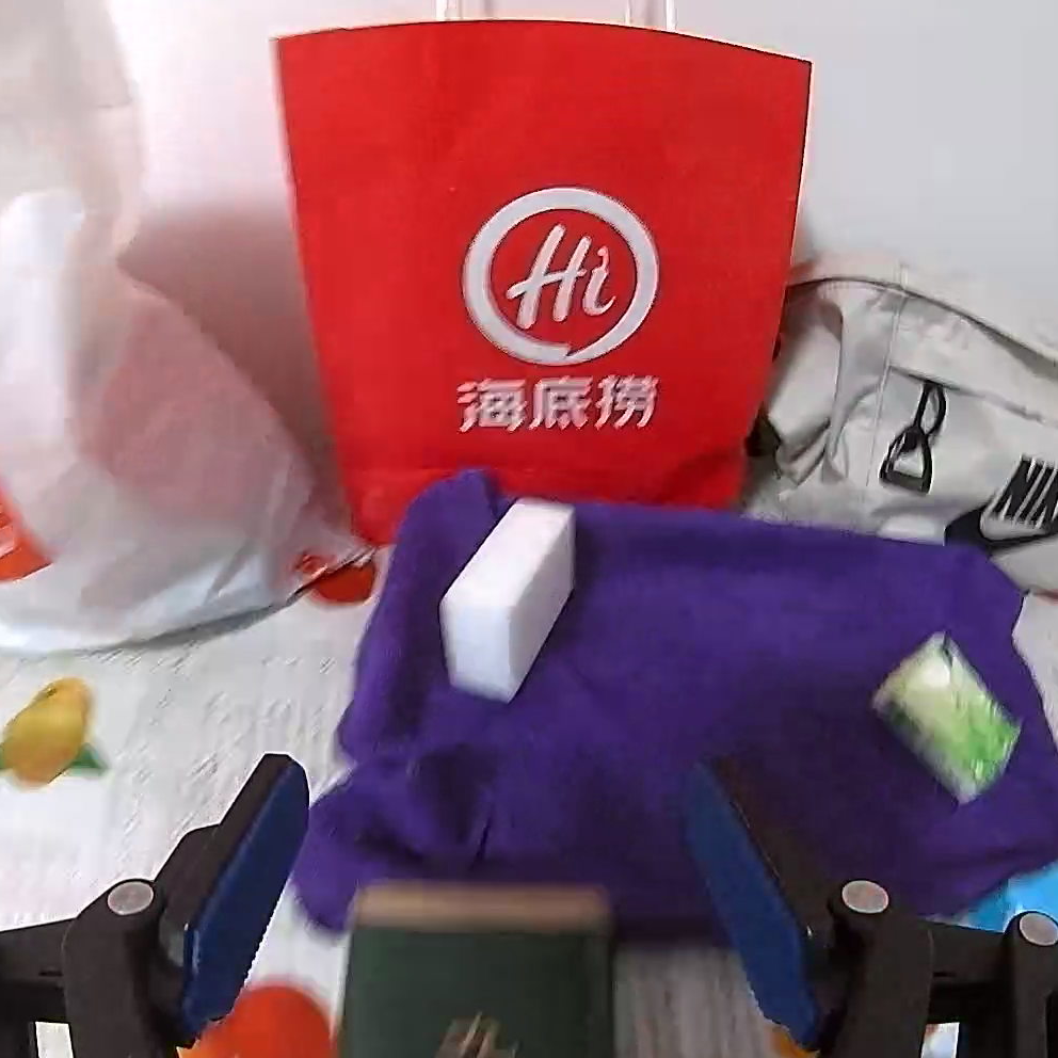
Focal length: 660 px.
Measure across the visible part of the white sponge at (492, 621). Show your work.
True size ≈ 9.6 cm
Edge pixels: (457, 687), (557, 505)
Apparent size = √((557 − 457)² + (687 − 505)²) = 208 px
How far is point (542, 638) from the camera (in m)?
0.301
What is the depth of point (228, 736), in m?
0.283
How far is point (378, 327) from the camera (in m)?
0.275
